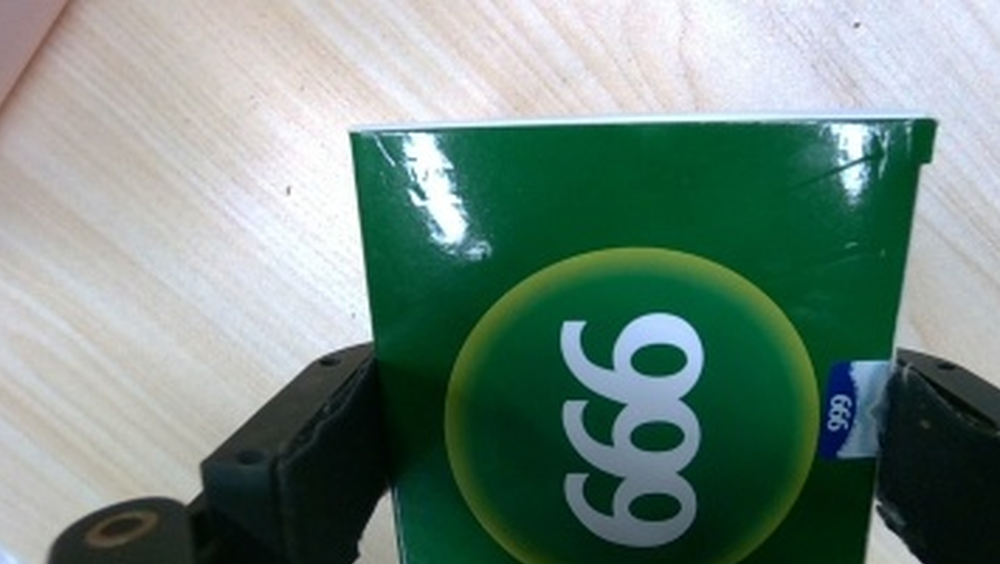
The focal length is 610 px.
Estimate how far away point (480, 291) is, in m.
0.083
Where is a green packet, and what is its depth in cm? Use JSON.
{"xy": [635, 272], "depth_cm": 8.1}
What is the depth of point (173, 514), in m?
0.063
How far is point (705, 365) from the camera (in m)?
0.084
